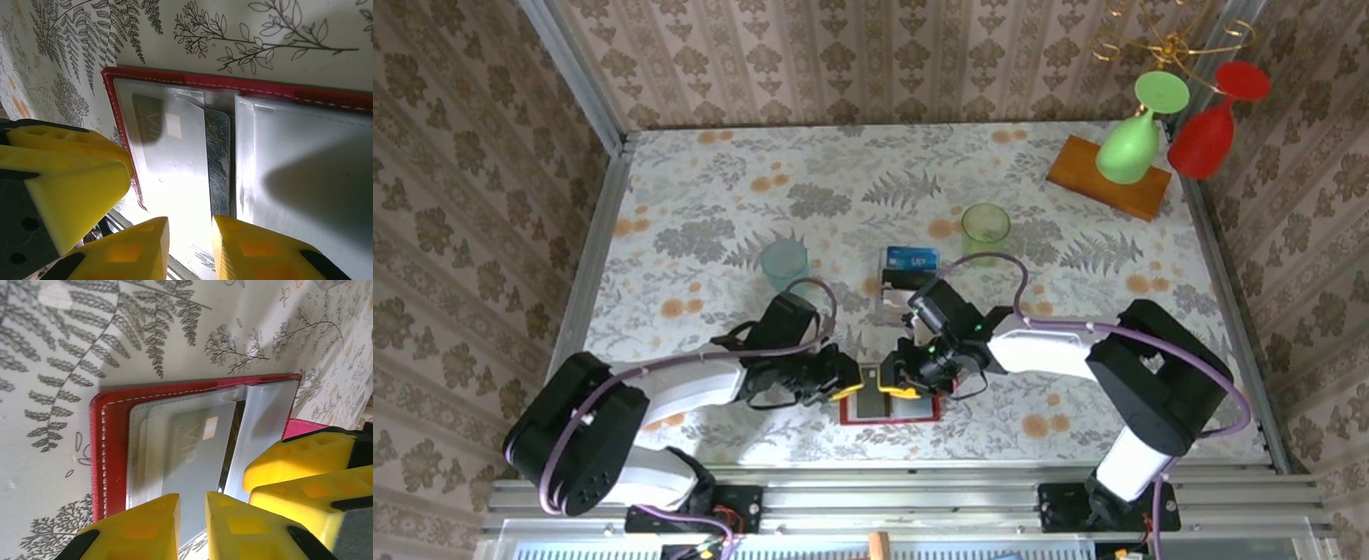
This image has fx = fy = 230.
Using the gripper's own axes, the move from the fingertips to the chip at (173, 125) is one centimetre to the left, three centimetres up and three centimetres forward.
